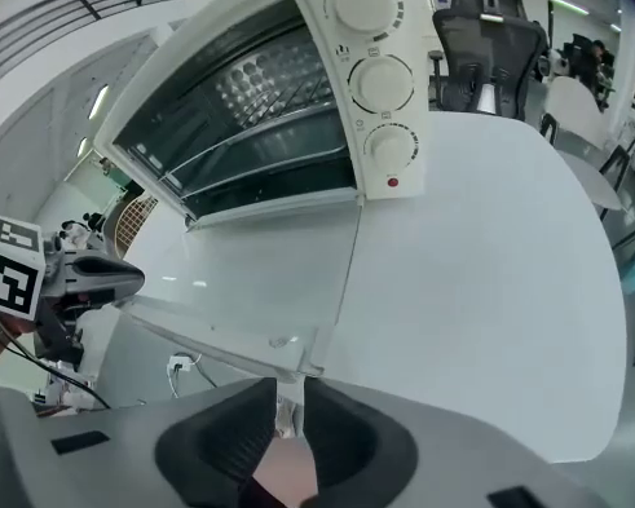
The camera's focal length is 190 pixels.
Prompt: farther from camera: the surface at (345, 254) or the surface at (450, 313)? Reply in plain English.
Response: For the surface at (345, 254) versus the surface at (450, 313), the deeper object is the surface at (345, 254).

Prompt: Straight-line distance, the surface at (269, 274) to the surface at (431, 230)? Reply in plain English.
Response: Taking depth into account, the surface at (269, 274) and the surface at (431, 230) are 21.6cm apart.

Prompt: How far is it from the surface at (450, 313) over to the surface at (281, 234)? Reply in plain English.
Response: Between the surface at (450, 313) and the surface at (281, 234), the distance is 24.2cm.

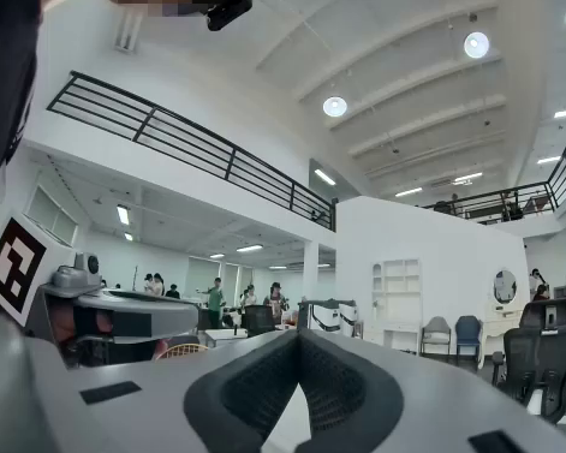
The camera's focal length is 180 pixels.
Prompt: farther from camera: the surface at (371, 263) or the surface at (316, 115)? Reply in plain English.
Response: For the surface at (371, 263) versus the surface at (316, 115), the deeper object is the surface at (316, 115).

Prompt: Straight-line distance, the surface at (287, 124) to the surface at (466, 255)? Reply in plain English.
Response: Taking depth into account, the surface at (287, 124) and the surface at (466, 255) are 485.0cm apart.

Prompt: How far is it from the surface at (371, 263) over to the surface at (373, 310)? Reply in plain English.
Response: Between the surface at (371, 263) and the surface at (373, 310), the distance is 97.7cm.

